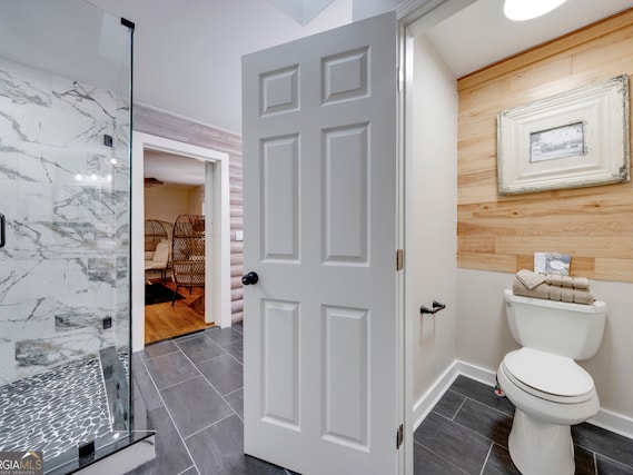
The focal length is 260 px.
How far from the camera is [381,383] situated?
1.06 metres

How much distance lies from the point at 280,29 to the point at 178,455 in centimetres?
246

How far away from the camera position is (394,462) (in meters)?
1.05

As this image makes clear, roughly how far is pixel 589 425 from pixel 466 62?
7.86ft

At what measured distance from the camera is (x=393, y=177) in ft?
3.35

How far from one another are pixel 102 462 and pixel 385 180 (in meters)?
1.80

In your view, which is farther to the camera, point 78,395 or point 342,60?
point 78,395

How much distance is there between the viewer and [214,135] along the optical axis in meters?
3.01

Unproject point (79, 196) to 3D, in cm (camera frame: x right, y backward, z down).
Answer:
(-192, -224, -34)

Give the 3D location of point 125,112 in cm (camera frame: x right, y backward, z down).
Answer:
(-158, -228, -104)

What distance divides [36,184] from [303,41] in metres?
2.27

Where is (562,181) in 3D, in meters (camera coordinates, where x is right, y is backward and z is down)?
(1.49, -1.52, -0.34)

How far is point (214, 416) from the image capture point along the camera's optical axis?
1.65 meters

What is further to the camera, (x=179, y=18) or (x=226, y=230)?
(x=226, y=230)

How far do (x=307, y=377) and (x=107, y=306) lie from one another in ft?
6.91

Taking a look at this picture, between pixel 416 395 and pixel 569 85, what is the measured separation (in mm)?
2069

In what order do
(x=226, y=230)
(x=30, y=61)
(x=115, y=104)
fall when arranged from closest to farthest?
(x=30, y=61)
(x=115, y=104)
(x=226, y=230)

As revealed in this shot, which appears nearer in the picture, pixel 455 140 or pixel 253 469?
pixel 253 469

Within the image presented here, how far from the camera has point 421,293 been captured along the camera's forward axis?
156 centimetres

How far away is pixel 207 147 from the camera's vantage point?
295 cm

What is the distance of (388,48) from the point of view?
102 centimetres

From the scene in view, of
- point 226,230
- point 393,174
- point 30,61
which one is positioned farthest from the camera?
point 226,230

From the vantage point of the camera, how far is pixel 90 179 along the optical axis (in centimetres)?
228
